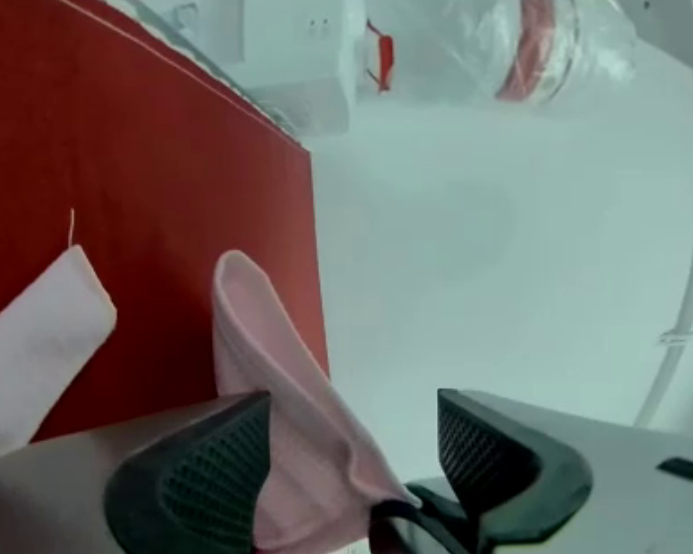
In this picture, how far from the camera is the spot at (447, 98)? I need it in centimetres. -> I'd say 34.6 centimetres.
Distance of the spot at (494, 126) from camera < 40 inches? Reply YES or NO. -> YES.
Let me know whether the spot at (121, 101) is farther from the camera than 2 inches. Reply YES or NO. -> YES.
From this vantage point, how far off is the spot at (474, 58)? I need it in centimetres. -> 26.1 centimetres, roughly.
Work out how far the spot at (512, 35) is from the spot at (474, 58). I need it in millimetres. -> Roughly 58 millimetres in a straight line.
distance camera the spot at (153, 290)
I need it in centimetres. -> Looks like 9.8 centimetres.
